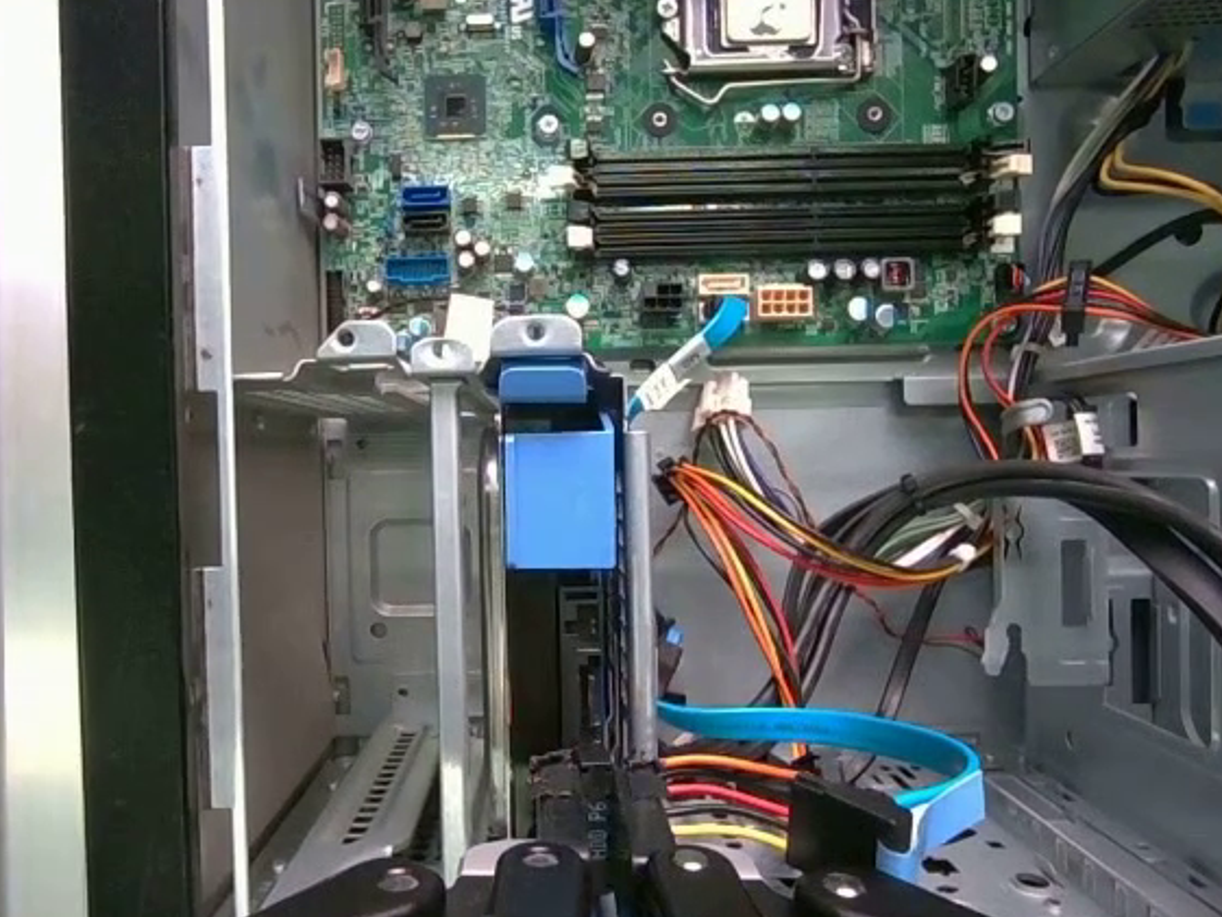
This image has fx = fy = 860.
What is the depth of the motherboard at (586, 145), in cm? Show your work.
Physical size ≈ 24.1 cm
Opposite edges: (321, 145), (1016, 145)
Apparent size = 1016 - 321 = 695 px
Depth = focal length * physical size / apparent size = 860 * 24.1 / 695 = 29.8 cm
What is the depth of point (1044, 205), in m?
0.310
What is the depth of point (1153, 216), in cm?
31.1
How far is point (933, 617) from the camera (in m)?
0.319
